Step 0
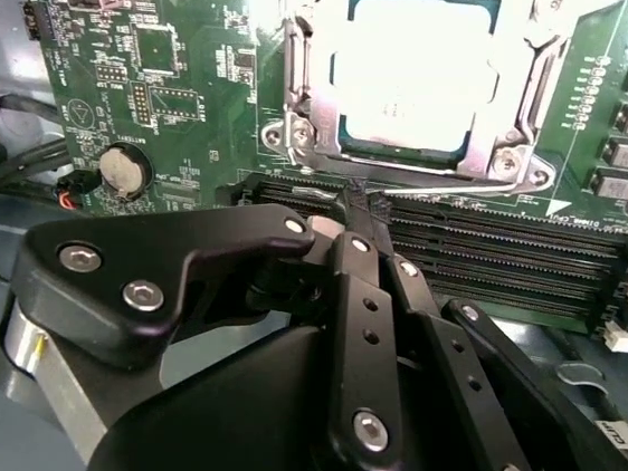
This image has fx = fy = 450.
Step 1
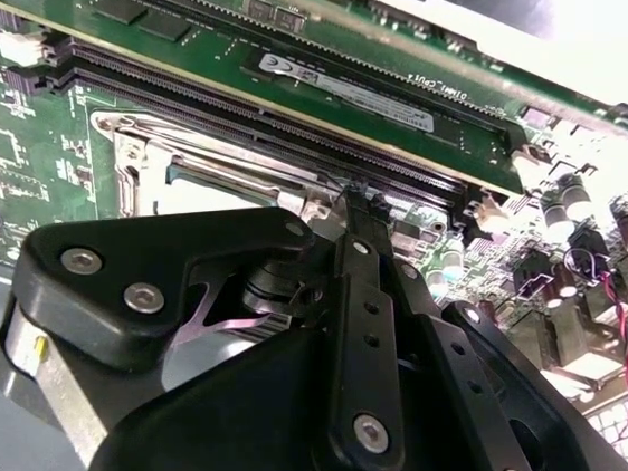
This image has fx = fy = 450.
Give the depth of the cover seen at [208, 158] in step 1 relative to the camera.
Approximately 157 millimetres.
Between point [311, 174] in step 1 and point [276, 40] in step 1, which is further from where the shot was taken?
The more distant is point [311, 174] in step 1.
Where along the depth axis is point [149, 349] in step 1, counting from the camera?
About 70 millimetres from the camera.
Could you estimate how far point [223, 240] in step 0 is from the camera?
93 millimetres or so.
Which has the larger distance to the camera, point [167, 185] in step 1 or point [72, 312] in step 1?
Looks like point [167, 185] in step 1.
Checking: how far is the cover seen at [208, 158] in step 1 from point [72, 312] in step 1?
The distance is about 97 millimetres.
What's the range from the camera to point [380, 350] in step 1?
Roughly 79 millimetres.
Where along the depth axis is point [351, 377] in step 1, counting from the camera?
I'd say 69 millimetres.
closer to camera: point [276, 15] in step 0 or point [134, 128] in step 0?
point [276, 15] in step 0
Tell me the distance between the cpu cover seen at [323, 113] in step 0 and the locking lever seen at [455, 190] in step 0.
Estimated: 53 millimetres.
